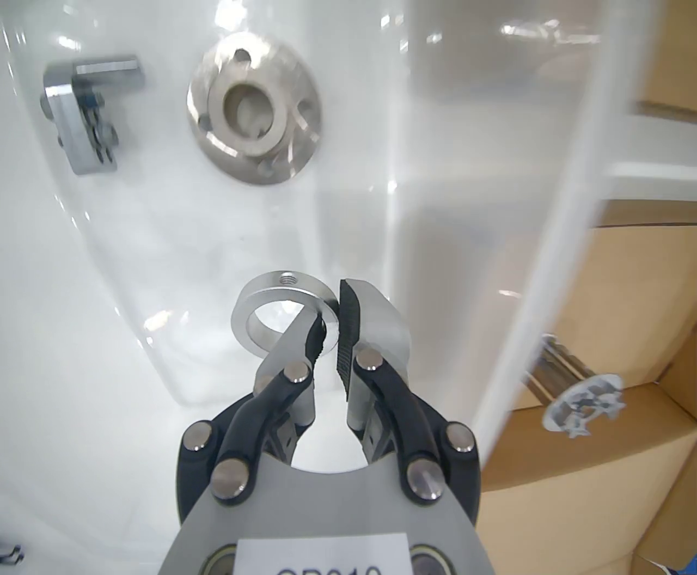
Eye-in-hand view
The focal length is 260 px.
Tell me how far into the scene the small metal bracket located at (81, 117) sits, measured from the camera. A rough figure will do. 0.10 m
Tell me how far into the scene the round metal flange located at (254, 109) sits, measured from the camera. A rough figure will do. 0.12 m
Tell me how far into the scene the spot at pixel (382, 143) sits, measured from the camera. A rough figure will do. 0.13 m
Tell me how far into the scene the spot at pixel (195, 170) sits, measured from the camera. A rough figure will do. 0.13 m
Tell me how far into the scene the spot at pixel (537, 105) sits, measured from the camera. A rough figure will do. 0.12 m
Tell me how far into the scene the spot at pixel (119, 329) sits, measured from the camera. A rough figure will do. 0.17 m
